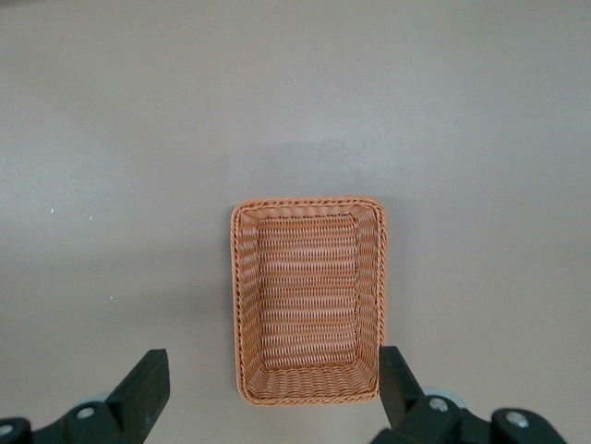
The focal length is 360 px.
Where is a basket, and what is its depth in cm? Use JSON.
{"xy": [308, 256], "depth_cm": 61.9}
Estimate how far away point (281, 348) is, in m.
0.633
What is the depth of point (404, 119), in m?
0.600
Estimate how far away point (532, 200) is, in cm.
61.3
